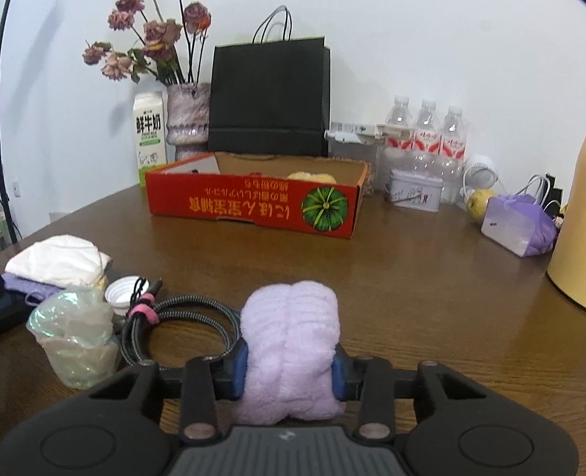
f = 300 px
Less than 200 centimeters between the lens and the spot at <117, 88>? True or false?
True.
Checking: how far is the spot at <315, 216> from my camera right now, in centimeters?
Roughly 38 centimeters from the viewpoint.
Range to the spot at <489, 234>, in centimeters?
It's 42 centimeters away.
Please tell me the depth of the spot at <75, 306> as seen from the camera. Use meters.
Estimated at 0.14 meters.
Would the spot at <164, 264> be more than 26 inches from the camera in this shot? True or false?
False.
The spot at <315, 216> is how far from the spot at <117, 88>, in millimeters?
They're about 839 millimeters apart.
